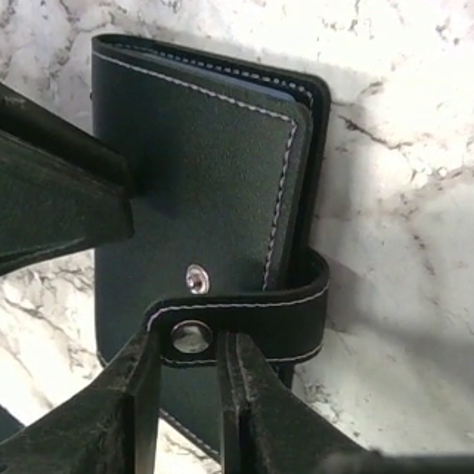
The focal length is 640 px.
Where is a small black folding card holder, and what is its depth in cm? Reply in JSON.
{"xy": [213, 121], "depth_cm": 15.2}
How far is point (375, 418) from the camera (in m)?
0.165
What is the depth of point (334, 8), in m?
0.136
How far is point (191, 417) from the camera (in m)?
0.191
